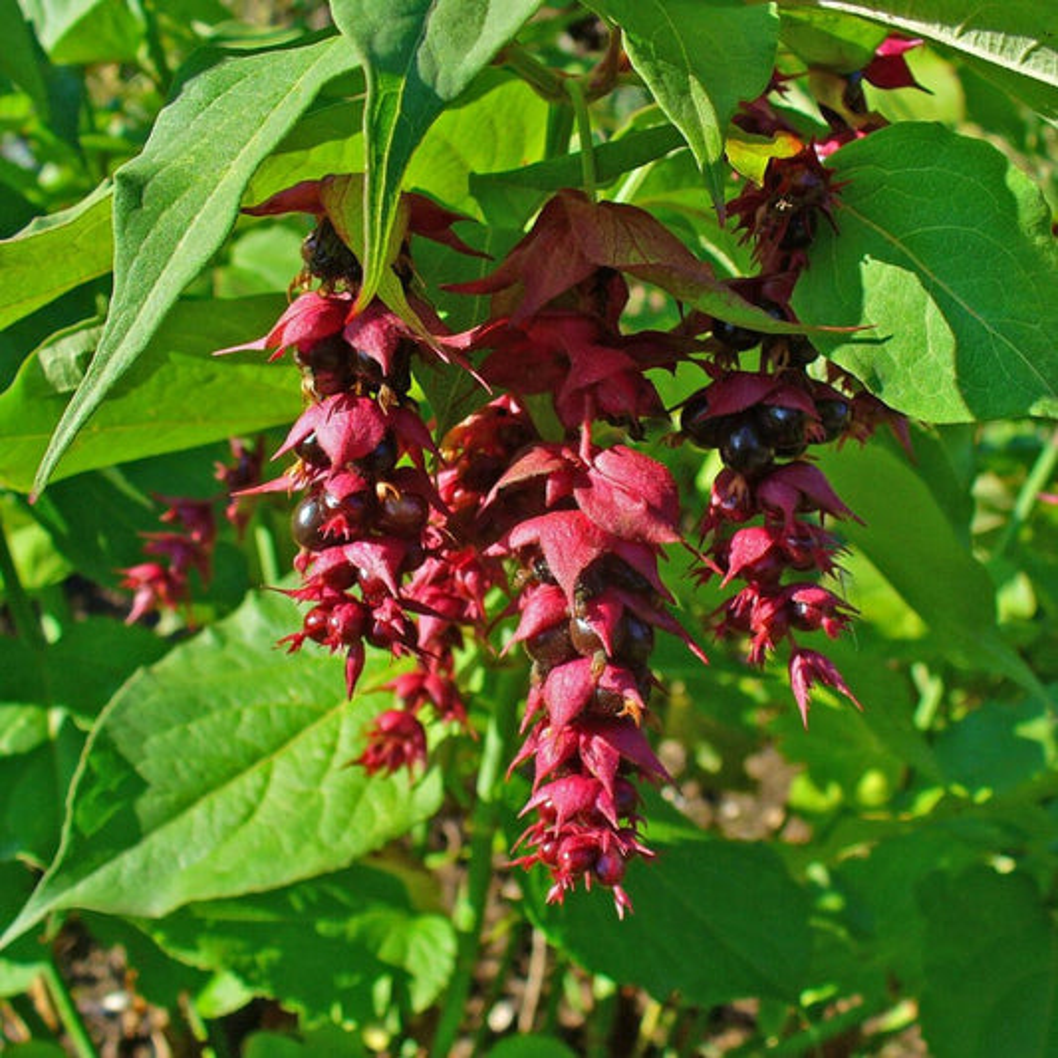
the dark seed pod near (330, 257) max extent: 0.012 m.
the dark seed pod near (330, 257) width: 0.008 m.
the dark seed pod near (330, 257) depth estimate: 0.354 m.
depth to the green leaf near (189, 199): 0.327 m.
